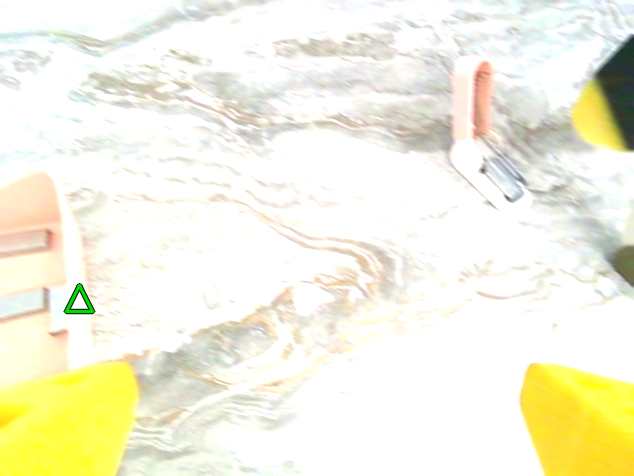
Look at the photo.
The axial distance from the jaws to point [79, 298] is 85 mm.
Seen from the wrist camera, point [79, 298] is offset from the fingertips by 119 mm left.
